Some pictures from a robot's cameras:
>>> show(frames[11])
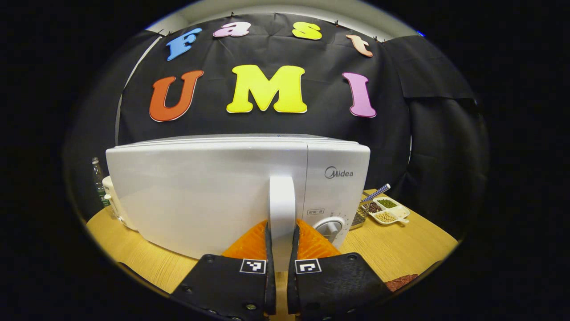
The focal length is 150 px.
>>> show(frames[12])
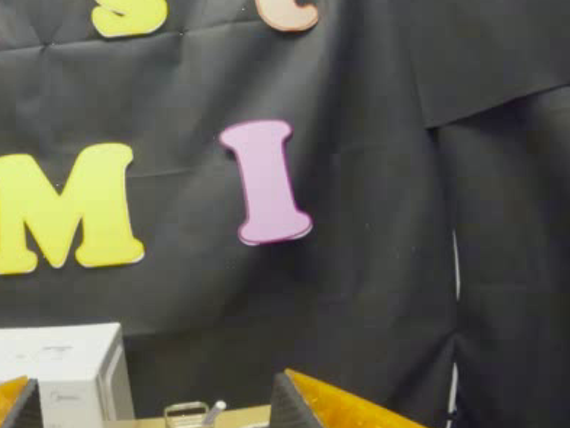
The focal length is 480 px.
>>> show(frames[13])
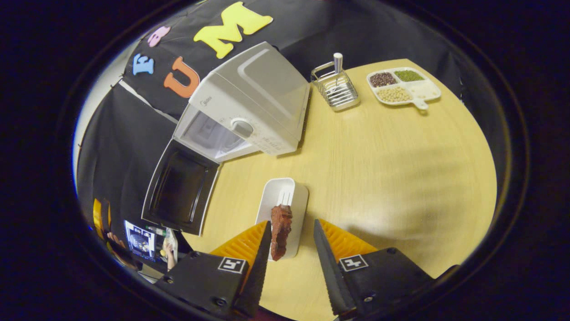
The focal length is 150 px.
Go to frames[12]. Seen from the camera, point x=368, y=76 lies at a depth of 1.09 m.
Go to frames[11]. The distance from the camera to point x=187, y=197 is 0.11 m.
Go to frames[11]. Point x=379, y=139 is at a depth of 0.58 m.
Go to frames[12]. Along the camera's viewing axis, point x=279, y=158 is 1.02 m out.
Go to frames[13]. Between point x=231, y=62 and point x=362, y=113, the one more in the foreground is point x=231, y=62.
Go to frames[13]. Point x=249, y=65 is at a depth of 0.22 m.
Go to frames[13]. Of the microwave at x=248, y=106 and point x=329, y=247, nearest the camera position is point x=329, y=247.
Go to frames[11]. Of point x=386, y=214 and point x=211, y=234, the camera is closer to point x=211, y=234.
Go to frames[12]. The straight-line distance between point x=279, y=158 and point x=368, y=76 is 0.34 m.
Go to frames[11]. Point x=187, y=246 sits 0.13 m from the camera.
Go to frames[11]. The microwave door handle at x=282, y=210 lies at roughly 0.10 m from the camera.
